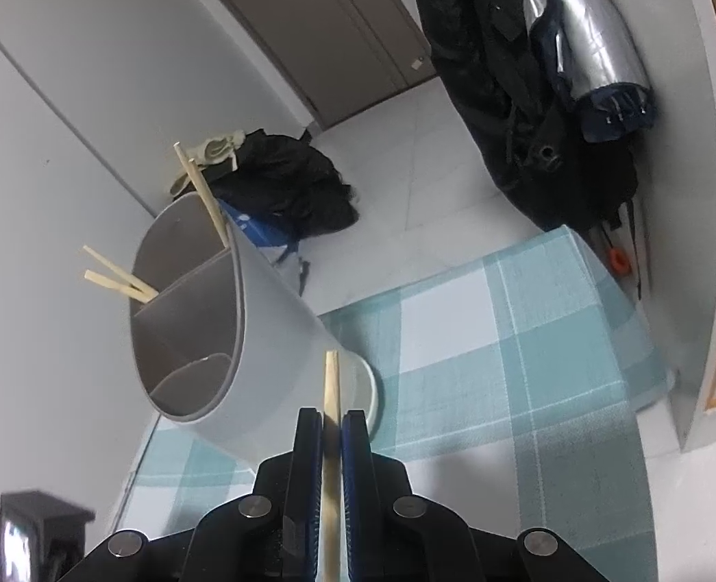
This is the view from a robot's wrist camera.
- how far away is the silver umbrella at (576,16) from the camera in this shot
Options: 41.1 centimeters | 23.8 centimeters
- 23.8 centimeters
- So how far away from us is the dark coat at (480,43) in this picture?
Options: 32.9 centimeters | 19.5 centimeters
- 32.9 centimeters
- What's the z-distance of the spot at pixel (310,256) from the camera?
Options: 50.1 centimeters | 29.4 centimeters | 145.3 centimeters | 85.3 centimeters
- 145.3 centimeters
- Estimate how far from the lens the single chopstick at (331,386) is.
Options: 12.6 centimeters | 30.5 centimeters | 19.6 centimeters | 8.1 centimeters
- 12.6 centimeters
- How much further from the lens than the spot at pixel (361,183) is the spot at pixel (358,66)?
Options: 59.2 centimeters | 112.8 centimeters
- 59.2 centimeters
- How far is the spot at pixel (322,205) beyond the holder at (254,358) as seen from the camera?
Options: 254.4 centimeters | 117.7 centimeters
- 117.7 centimeters
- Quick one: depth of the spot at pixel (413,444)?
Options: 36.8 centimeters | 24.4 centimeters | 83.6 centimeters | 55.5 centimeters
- 24.4 centimeters
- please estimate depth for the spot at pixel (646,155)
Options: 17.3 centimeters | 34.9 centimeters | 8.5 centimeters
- 34.9 centimeters
